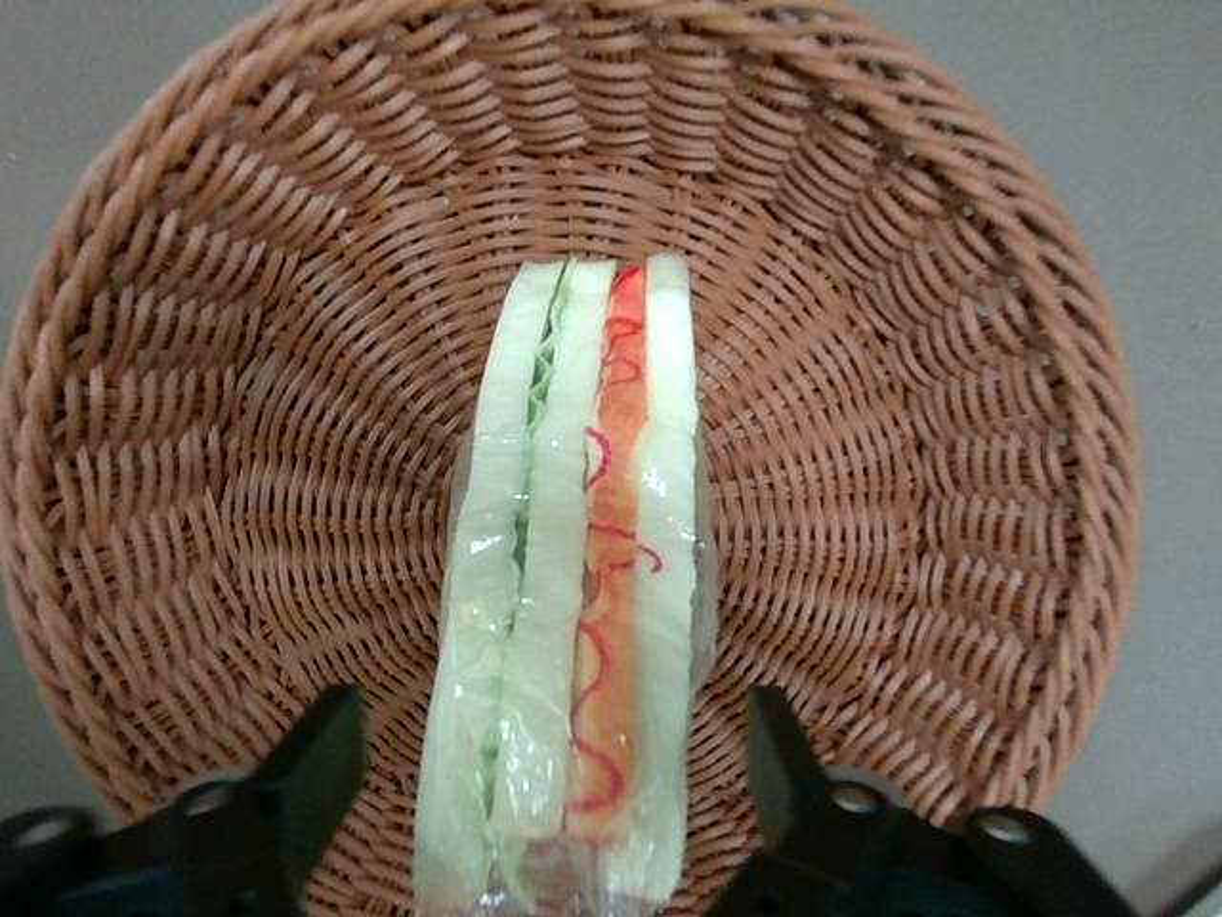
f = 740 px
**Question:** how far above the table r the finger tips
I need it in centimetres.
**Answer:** 8.7 centimeters

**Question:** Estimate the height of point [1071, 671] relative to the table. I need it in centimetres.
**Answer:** 5.7 centimeters

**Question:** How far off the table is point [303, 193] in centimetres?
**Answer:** 2.5 centimeters

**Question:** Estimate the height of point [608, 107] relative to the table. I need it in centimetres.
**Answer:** 2.4 centimeters

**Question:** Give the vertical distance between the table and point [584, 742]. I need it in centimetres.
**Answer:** 11.6 centimeters

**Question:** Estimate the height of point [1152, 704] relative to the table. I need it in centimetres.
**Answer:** 0.0 centimeters

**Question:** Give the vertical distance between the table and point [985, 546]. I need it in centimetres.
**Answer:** 3.2 centimeters

